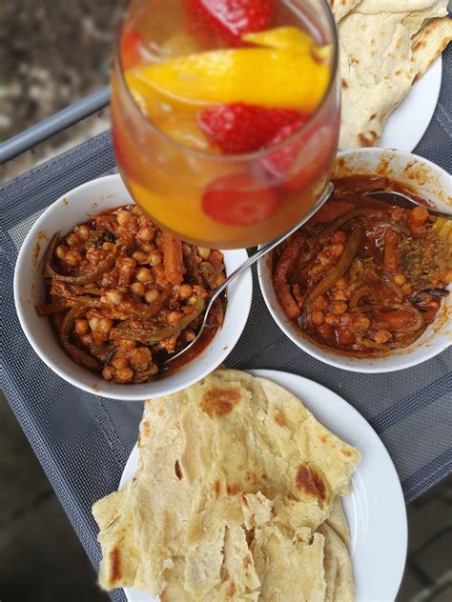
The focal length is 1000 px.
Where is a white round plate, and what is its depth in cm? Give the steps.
Position in the image: (362, 501)
Endpoints: (254, 370), (402, 572)
Apparent size = sqrt((402 - 254)**2 + (572 - 370)**2) = 250 px
Actual size ~ 15.9 cm
Depth = focal length * actual size / apparent size = 1000 * 15.9 / 250 = 63.6 cm
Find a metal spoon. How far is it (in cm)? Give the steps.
Position in the image: (251, 262)
Endpoints: (165, 363), (331, 184)
Apparent size = sqrt((331 - 165)**2 + (363 - 184)**2) = 244 px
Actual size ~ 14.7 cm
Depth = focal length * actual size / apparent size = 1000 * 14.7 / 244 = 60.2 cm
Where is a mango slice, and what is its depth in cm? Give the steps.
Position in the image: (236, 78)
Endpoints: (126, 78), (328, 78)
Apparent size = 328 - 126 = 202 px
Actual size ~ 8.6 cm
Depth = focal length * actual size / apparent size = 1000 * 8.6 / 202 = 42.6 cm
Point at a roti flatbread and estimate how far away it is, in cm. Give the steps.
Position in the image: (224, 495)
Endpoints: (104, 587), (321, 425)
Apparent size = sqrt((321 - 104)**2 + (587 - 425)**2) = 271 px
Actual size ~ 16.6 cm
Depth = focal length * actual size / apparent size = 1000 * 16.6 / 271 = 61.3 cm
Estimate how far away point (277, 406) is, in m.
0.634
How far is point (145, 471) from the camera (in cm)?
61.0
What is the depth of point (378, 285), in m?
0.632
